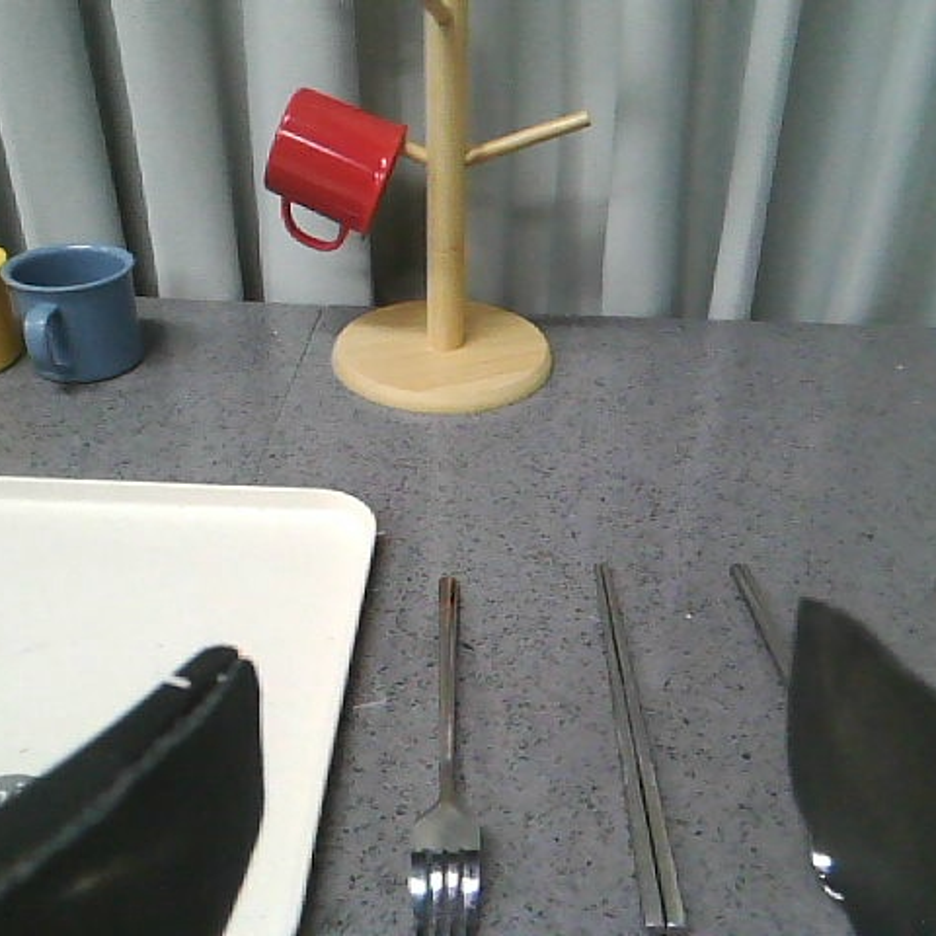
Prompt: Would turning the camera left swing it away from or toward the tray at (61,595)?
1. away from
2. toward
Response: 2.

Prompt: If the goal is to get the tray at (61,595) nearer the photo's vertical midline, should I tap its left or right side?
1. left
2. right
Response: 1.

